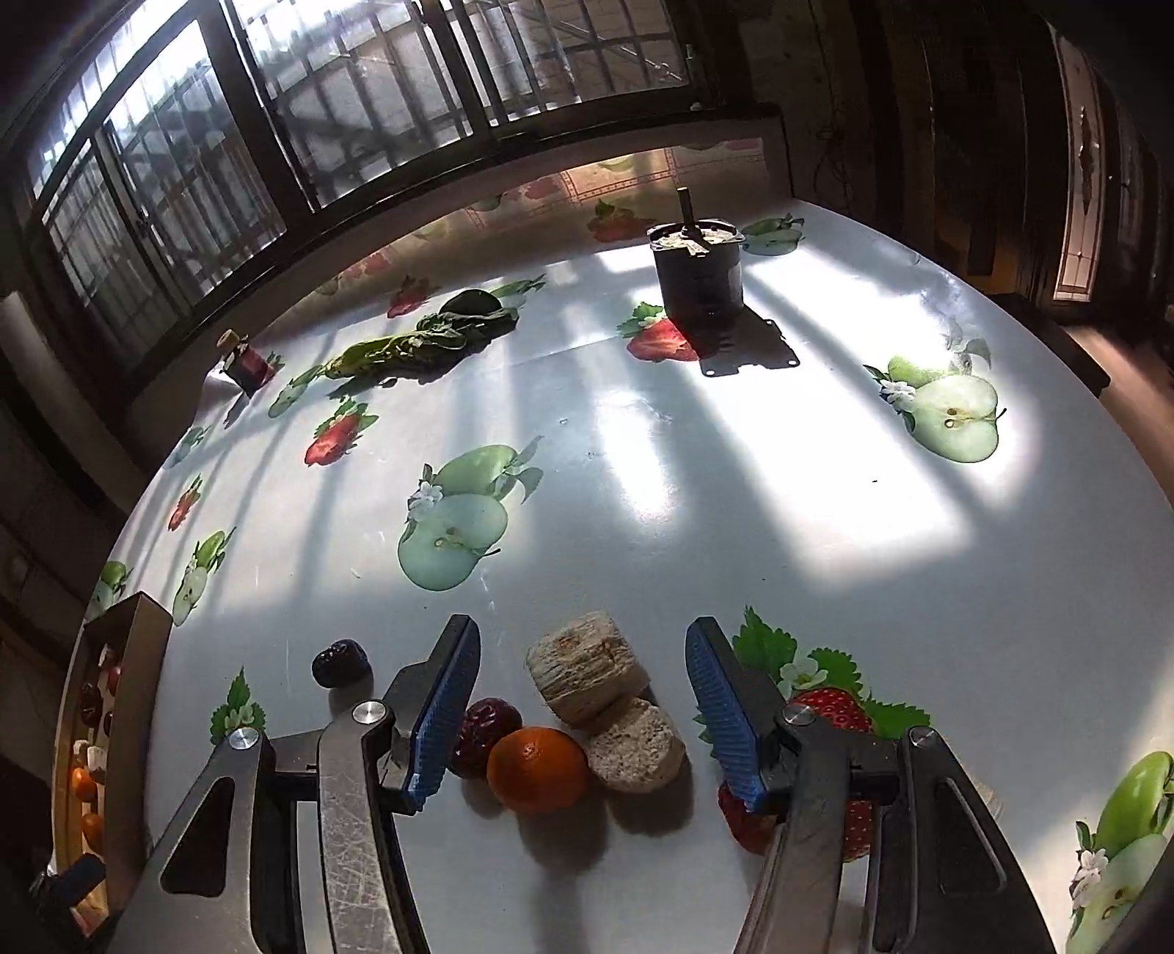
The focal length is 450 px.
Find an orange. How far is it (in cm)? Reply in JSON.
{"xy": [540, 770], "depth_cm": 10.8}
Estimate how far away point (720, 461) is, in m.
0.19
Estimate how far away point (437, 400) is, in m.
0.30
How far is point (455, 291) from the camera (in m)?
0.45
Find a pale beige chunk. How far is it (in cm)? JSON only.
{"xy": [585, 667], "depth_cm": 11.9}
